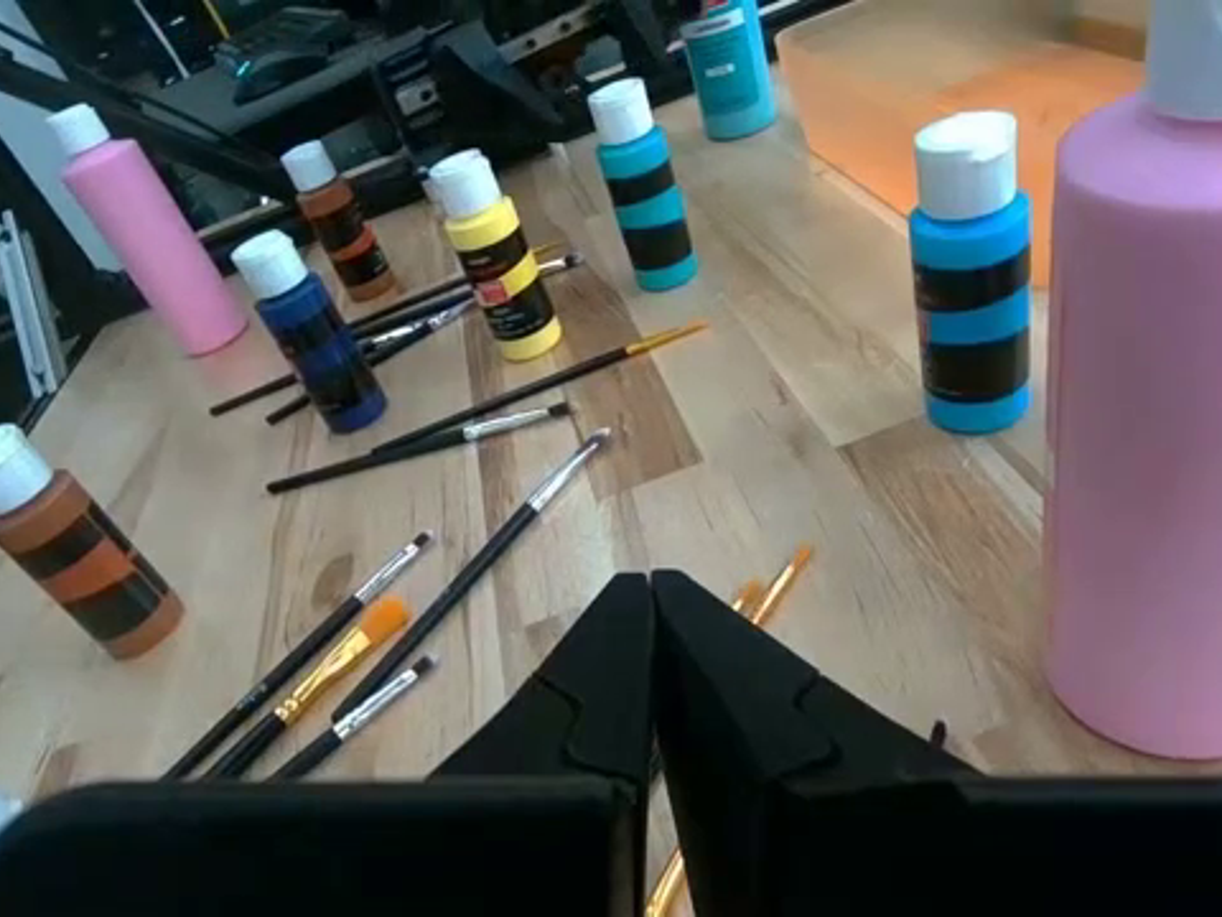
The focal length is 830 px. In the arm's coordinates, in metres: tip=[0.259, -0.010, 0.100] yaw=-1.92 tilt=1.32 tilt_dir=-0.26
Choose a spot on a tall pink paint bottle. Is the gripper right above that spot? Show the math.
Tall pink paint bottle: at (1213, 383)
Where the gripper would land: below the image
Error right in the image ~ 0.087 m
Error up in the image ~ 0.032 m
Image right, in the arm's axes = (cos(yaw), sin(yaw)) = (cos(-1.92), sin(-1.92)) = (-0.342, -0.940)
Image up, in the arm's axes = (-sin(yaw), cos(yaw)) = (0.940, -0.342)
Move = error right * image right + error up * image up = 0.087 * (-0.342, -0.940) + 0.032 * (0.940, -0.342) = (0.000, -0.093) m
Goal = tip + move = (0.259, -0.010) + (0.000, -0.093) = (0.259, -0.103) m
Distance to move = sqrt(0.000**2 + (-0.093)**2) = 0.093 m
Lined up (within 0.02 m)? 0.093 >= 0.02, so no
